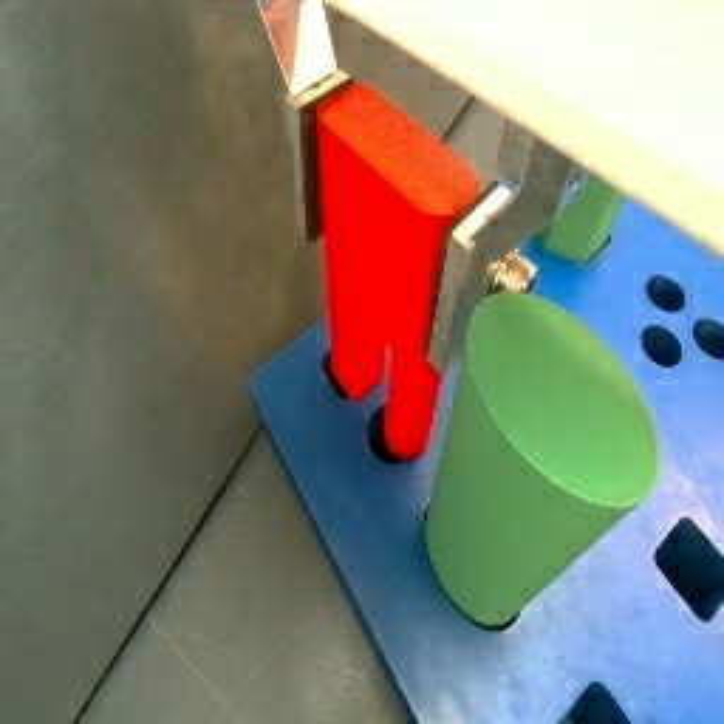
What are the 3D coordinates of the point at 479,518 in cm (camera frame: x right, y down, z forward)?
(3.3, 3.0, 11.5)

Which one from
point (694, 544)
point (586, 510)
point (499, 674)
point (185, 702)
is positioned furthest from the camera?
point (185, 702)

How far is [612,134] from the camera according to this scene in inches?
2.46

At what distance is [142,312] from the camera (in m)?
0.22

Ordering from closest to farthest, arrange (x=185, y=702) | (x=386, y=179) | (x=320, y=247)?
(x=386, y=179)
(x=185, y=702)
(x=320, y=247)

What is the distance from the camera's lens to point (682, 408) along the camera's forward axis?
197 mm

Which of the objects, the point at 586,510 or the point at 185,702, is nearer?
the point at 586,510

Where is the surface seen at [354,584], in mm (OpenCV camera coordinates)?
(1, 64, 173)

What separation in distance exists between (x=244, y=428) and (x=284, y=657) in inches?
3.58

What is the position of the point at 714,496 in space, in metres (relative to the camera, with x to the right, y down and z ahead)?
(0.148, 0.041, 0.180)

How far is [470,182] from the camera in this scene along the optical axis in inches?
4.56

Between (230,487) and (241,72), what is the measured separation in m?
0.18

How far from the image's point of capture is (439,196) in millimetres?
114

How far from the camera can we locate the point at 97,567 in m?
0.20

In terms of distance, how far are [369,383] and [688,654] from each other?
0.455 ft

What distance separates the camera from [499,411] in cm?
9.0

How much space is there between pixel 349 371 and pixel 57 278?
0.438 feet

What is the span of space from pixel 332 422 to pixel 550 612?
10.4 centimetres

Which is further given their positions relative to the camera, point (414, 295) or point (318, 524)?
point (318, 524)

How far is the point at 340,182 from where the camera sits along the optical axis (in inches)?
5.35

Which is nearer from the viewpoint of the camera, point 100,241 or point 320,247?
point 100,241

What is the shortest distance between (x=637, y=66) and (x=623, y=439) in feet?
0.16

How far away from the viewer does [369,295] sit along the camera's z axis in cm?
14.9
